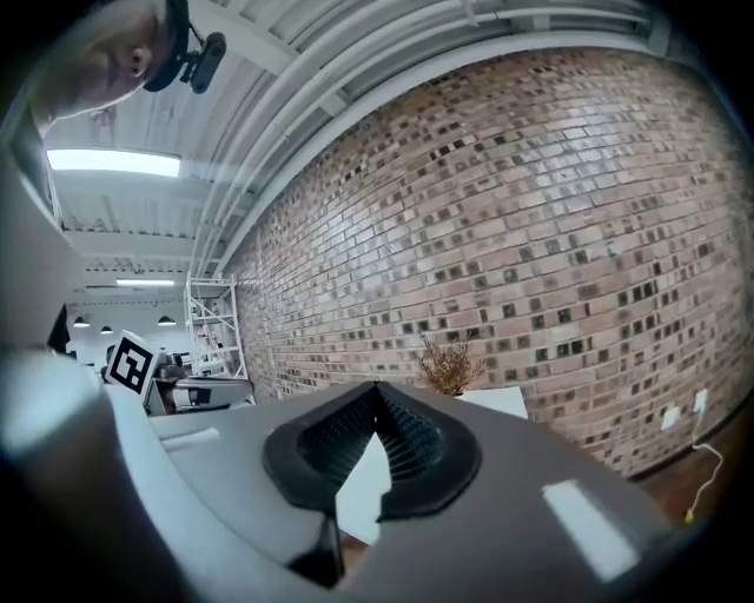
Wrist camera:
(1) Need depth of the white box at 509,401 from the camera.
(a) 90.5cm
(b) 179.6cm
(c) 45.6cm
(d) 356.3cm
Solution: c
